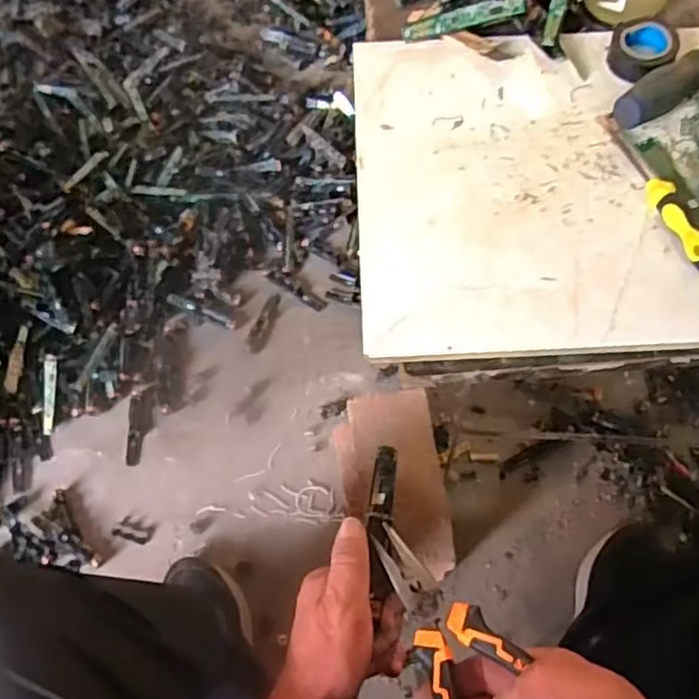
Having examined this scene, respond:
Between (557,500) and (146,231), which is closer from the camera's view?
(557,500)

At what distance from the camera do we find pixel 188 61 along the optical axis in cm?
115.3

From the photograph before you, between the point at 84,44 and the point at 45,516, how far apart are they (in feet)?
2.500

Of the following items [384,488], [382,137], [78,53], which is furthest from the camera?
[78,53]

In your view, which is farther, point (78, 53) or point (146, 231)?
point (78, 53)

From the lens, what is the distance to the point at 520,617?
2.478 feet

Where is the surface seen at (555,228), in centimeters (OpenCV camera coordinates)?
(14.6, -8.2, 48.6)

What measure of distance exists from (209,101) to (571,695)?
1027mm

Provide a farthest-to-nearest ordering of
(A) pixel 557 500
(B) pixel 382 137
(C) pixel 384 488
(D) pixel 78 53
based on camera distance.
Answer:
(D) pixel 78 53 → (A) pixel 557 500 → (B) pixel 382 137 → (C) pixel 384 488

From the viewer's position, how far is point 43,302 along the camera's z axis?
0.928 metres

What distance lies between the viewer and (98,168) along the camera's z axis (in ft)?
3.350

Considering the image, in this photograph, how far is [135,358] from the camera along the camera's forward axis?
0.944 meters

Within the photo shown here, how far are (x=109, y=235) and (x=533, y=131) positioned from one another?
66.3cm

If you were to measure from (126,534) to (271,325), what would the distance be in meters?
0.335

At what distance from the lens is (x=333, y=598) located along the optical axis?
356mm

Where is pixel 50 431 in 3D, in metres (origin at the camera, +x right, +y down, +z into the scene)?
(-0.388, 0.113, 0.897)

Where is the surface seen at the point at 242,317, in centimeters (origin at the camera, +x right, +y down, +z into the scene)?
(-14.6, -3.7, 96.1)

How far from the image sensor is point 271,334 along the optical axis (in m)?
0.949

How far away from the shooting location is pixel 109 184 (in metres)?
1.020

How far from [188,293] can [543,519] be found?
575 millimetres

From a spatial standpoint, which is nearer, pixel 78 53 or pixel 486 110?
pixel 486 110

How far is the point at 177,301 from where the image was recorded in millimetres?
980

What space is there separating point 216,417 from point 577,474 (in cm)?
47.7
